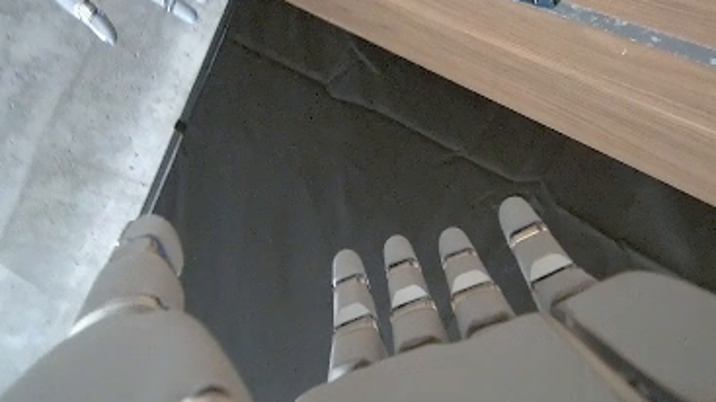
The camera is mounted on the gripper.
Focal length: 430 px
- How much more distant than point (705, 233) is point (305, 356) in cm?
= 19.6
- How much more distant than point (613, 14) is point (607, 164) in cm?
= 25.1
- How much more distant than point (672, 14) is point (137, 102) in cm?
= 74.4
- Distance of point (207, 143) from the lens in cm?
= 97.8
